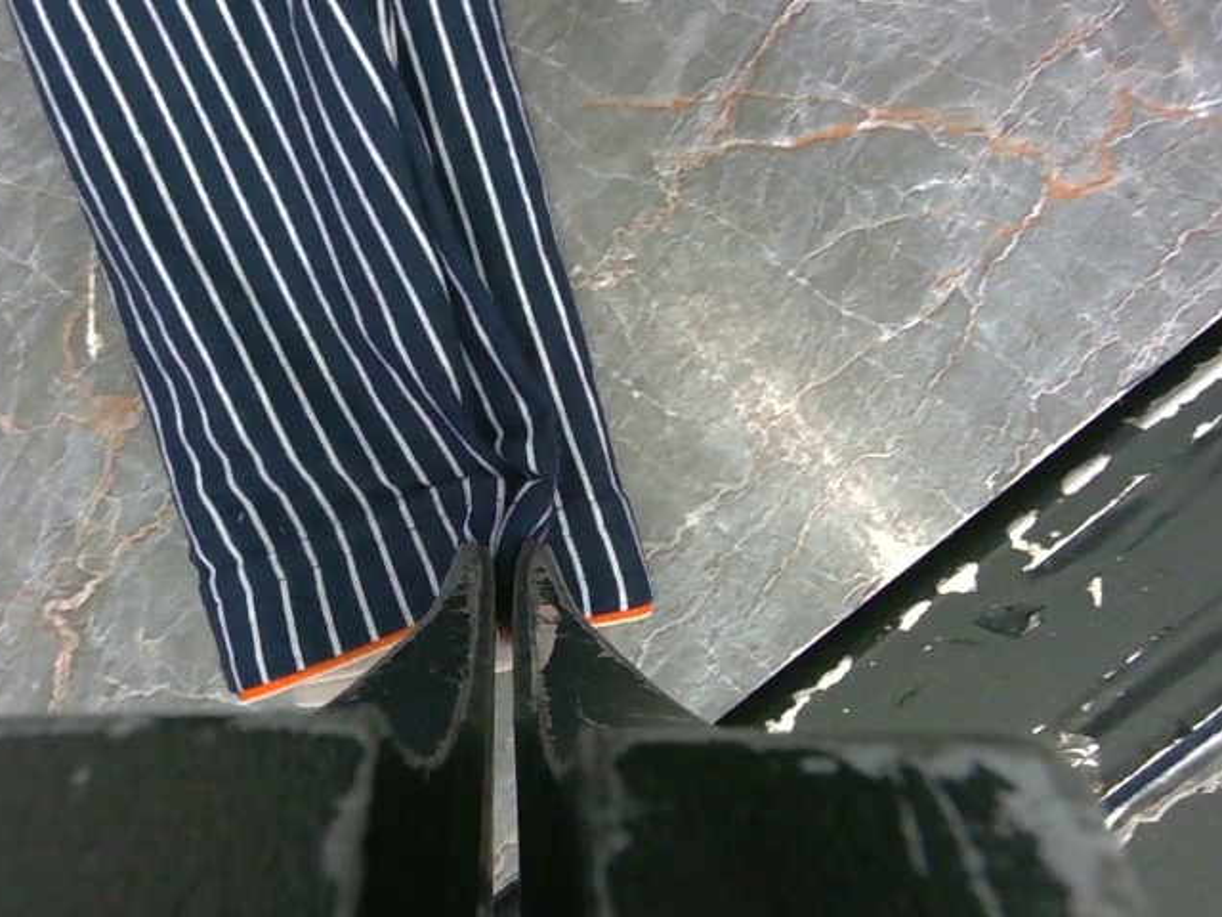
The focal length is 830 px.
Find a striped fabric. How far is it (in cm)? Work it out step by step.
Position in the image: (294, 138)
Endpoints: (135, 358), (556, 247)
Apparent size = sqrt((556 - 135)^2 + (358 - 247)^2) = 435 px
Real size: about 8.9 cm
Depth = focal length * real size / apparent size = 830 * 8.9 / 435 = 17.0 cm
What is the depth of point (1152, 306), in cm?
16.9
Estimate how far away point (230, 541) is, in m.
0.167
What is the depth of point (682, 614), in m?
0.177
